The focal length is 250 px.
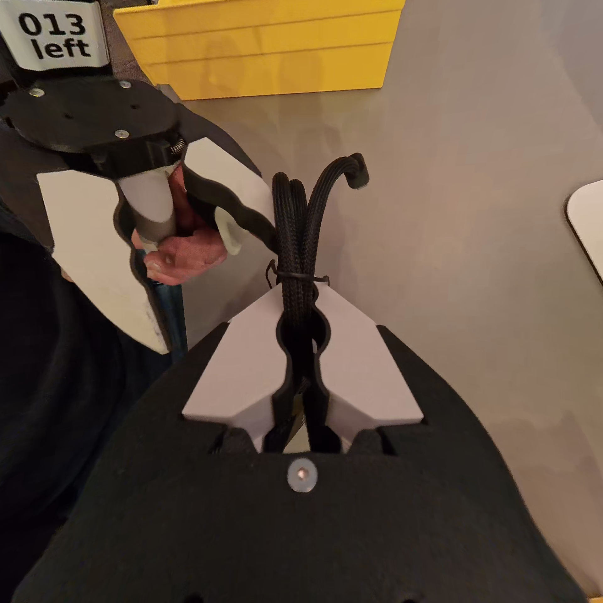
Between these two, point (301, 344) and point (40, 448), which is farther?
point (40, 448)

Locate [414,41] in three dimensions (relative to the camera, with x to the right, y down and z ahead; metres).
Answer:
(0.139, -0.320, 0.311)

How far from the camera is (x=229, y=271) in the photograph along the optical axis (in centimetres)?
29.0

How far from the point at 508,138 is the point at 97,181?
37.1 cm

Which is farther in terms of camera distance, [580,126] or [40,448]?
[580,126]

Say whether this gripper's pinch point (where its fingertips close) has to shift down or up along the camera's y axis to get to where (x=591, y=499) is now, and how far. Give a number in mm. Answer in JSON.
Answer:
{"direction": "down", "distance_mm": 175}

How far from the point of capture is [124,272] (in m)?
0.098

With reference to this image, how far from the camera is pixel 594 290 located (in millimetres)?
232

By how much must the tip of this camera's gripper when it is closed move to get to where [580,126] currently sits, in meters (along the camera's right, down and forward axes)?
(0.288, -0.167, 0.109)

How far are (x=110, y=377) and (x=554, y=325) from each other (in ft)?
1.440

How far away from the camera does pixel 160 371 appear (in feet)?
0.988

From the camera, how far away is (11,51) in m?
0.111

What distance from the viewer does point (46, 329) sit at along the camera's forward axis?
0.765 feet

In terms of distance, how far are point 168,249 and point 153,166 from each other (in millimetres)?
48

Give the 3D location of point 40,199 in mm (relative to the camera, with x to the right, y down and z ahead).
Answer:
(-105, -41, 102)

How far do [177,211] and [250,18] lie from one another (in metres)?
0.226

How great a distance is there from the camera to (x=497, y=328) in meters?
0.238

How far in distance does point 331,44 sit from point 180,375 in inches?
13.67

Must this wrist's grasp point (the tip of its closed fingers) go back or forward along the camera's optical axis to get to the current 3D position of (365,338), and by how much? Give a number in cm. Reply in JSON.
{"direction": "back", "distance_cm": 6.4}

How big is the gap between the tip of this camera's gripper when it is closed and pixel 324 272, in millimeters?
124

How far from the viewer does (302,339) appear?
10.3 centimetres

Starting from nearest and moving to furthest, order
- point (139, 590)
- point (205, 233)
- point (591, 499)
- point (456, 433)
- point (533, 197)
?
1. point (139, 590)
2. point (456, 433)
3. point (205, 233)
4. point (591, 499)
5. point (533, 197)

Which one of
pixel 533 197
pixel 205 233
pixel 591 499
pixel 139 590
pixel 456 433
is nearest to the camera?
pixel 139 590

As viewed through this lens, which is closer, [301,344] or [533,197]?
[301,344]

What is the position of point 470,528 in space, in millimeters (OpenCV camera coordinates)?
(29, 39, 43)

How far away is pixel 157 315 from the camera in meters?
0.097

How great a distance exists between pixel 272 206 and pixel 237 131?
26.3cm
